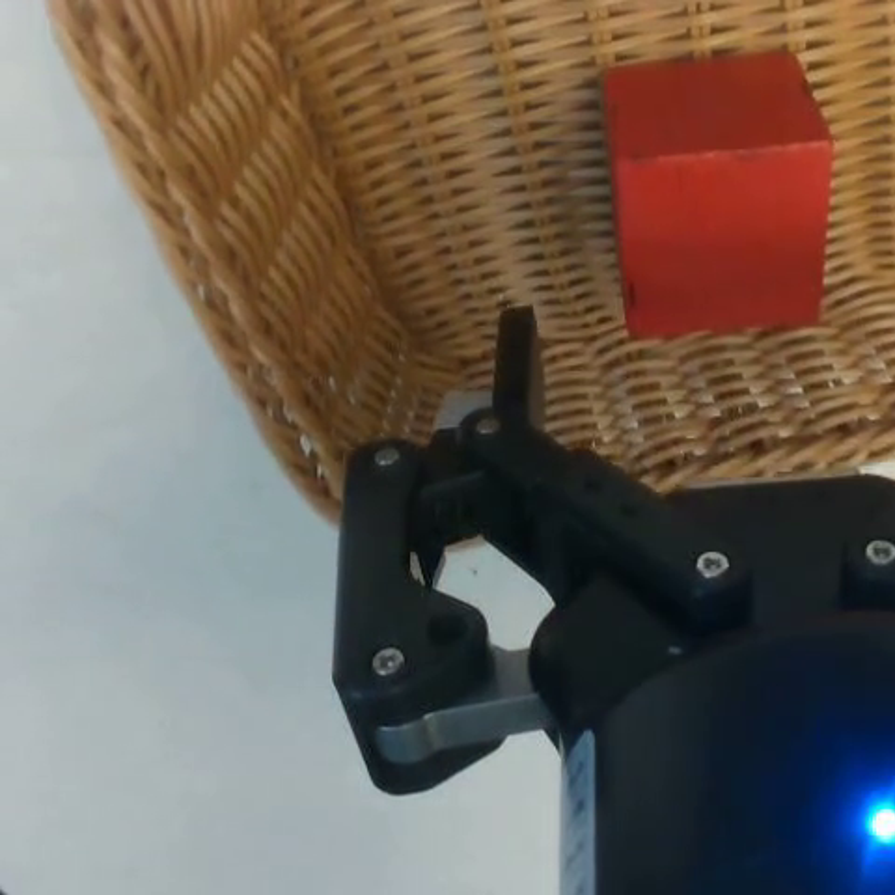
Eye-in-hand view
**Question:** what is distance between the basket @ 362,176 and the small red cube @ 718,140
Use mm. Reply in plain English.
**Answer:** Measured in 3D, the distance from the basket @ 362,176 to the small red cube @ 718,140 is 106 millimeters.

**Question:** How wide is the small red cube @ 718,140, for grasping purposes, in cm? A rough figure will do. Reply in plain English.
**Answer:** From the image, the width of the small red cube @ 718,140 is estimated at 5 centimeters.

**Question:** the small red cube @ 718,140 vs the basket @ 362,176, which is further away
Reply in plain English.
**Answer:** Ranking the small red cube @ 718,140 and the basket @ 362,176 by depth, the farther comes out as the basket.

